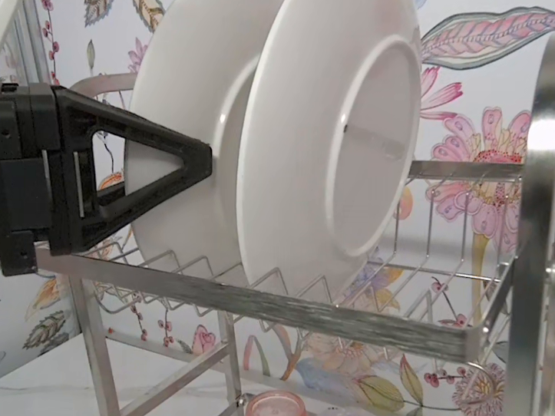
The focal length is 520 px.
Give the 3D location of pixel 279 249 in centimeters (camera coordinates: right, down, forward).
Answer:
(0.1, 2.0, 24.6)

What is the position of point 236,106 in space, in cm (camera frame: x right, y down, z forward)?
(-2.3, -5.1, 29.0)

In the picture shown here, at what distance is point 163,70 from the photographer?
264 mm

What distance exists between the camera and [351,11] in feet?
0.813

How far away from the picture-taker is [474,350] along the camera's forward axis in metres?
0.161

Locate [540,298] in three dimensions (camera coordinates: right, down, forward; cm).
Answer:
(10.5, 3.5, 20.4)

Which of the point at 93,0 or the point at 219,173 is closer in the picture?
the point at 219,173

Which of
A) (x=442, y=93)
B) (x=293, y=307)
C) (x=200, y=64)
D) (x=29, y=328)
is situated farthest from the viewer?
(x=29, y=328)

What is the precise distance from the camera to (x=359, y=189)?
11.12 inches

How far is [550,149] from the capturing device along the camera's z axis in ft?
0.649

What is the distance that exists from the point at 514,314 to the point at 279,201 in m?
0.110

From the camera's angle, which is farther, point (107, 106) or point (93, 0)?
point (93, 0)

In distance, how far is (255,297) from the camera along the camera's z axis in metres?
0.203

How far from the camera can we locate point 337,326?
7.17 inches

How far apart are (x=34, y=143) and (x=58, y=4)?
73.9 cm

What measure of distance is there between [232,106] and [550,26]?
0.382 metres

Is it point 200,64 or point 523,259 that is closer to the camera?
point 523,259

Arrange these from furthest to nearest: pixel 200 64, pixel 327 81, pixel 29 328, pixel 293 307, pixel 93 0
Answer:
pixel 29 328 → pixel 93 0 → pixel 200 64 → pixel 327 81 → pixel 293 307

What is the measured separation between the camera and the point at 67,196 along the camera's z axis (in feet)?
0.749

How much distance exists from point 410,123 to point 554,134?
5.12 inches

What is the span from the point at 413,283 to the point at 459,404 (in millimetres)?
158

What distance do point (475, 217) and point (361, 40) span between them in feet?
1.305

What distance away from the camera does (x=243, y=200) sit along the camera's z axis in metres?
0.226
